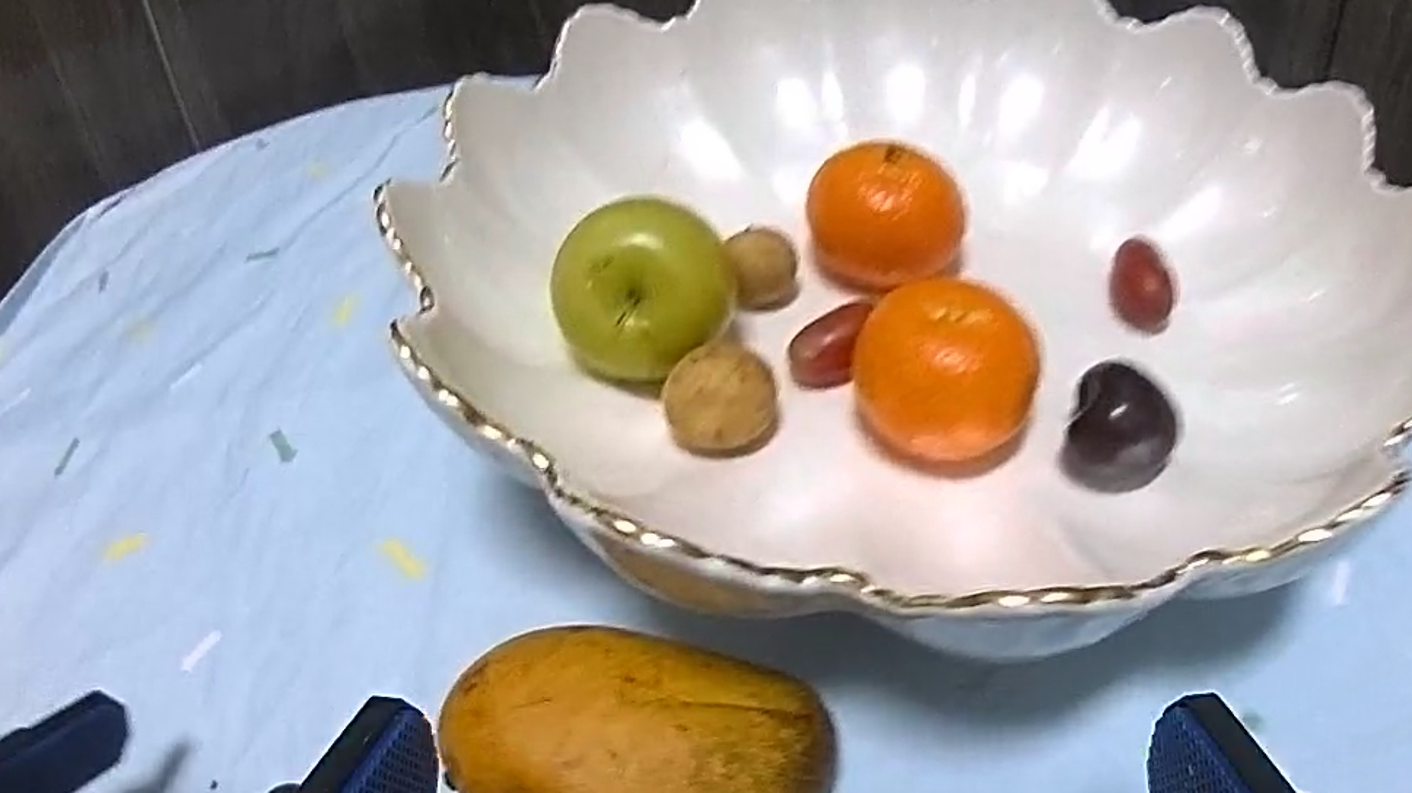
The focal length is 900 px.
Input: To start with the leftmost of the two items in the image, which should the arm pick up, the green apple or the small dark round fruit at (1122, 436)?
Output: the green apple
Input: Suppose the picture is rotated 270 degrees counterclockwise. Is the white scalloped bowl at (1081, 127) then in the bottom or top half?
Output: bottom
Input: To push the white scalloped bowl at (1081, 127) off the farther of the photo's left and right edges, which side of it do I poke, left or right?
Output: right
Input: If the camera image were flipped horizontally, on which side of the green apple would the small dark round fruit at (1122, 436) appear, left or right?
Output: left
